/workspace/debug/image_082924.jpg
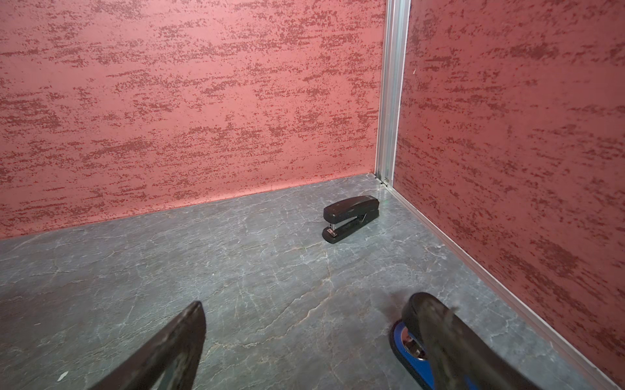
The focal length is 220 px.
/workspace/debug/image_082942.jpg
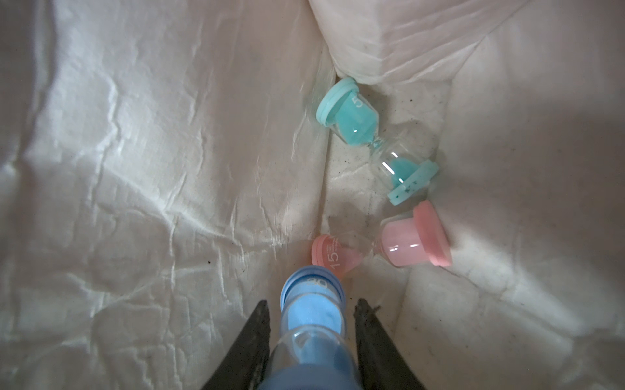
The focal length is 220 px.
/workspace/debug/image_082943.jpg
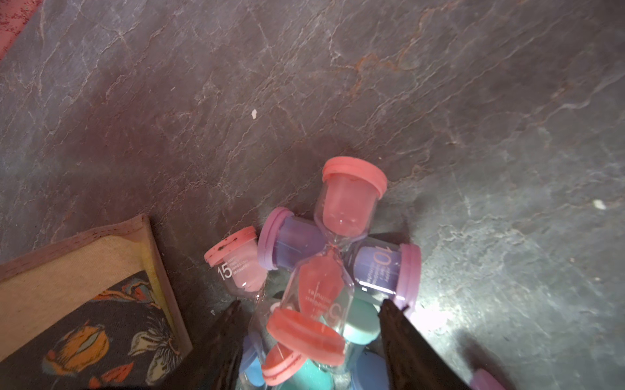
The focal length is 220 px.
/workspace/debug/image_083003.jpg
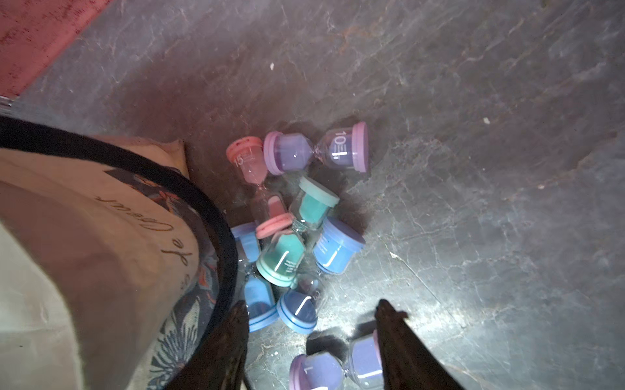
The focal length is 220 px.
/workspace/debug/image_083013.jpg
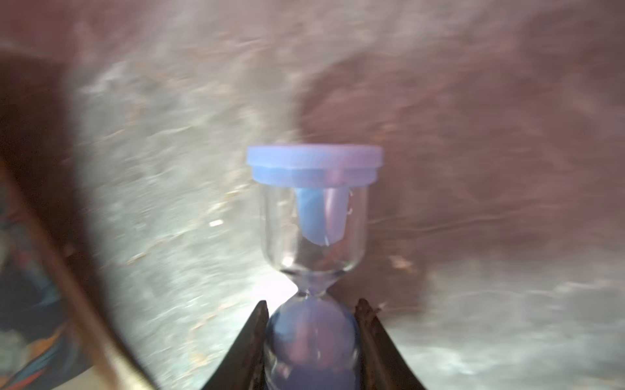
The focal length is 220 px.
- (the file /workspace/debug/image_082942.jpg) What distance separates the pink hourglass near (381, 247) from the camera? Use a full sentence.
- The estimated depth of the pink hourglass near (381, 247) from the camera is 18.0 centimeters.
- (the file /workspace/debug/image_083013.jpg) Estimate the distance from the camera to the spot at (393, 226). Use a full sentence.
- Measured from the camera, the spot at (393, 226) is 9.6 centimeters away.
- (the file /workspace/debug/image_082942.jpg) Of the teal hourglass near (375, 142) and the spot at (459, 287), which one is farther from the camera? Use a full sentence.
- For the spot at (459, 287) versus the teal hourglass near (375, 142), the deeper object is the teal hourglass near (375, 142).
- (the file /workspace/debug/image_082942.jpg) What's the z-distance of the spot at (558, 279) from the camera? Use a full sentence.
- From the lens, the spot at (558, 279) is about 11.6 centimeters away.
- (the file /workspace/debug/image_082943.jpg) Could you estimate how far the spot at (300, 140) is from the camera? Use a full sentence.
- The range from the camera to the spot at (300, 140) is 18.0 centimeters.
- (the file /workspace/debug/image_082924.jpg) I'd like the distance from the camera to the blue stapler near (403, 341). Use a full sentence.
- The blue stapler near (403, 341) lies at roughly 20.0 centimeters from the camera.
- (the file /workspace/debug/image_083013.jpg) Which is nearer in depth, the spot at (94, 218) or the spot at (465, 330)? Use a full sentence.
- Out of the spot at (94, 218) and the spot at (465, 330), closest to the camera is the spot at (465, 330).
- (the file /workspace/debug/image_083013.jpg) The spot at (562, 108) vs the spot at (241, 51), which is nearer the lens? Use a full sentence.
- Of the spot at (562, 108) and the spot at (241, 51), the lower depth value goes to the spot at (562, 108).
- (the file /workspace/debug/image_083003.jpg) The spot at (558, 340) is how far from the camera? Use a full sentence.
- In camera coordinates, the spot at (558, 340) has a depth of 17.0 centimeters.
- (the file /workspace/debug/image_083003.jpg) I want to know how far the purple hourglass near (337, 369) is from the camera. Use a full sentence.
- The camera is separated from the purple hourglass near (337, 369) by 20.7 centimeters.
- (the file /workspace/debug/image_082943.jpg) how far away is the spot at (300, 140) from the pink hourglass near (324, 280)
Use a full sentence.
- The actual distance between the pink hourglass near (324, 280) and the spot at (300, 140) is close to 10.5 centimeters.
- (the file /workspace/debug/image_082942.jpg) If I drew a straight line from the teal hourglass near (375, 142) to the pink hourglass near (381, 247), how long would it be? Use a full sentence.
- As the crow flies, the teal hourglass near (375, 142) to the pink hourglass near (381, 247) is 8.8 centimeters.
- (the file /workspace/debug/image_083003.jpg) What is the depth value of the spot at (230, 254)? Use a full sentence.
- The estimated depth of the spot at (230, 254) from the camera is 18.6 centimeters.
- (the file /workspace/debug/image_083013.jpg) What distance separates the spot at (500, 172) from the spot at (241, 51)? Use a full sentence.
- The actual distance between the spot at (500, 172) and the spot at (241, 51) is close to 11.9 centimeters.
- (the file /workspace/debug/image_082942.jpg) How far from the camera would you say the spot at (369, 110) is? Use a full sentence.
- The depth of the spot at (369, 110) is 19.1 centimeters.
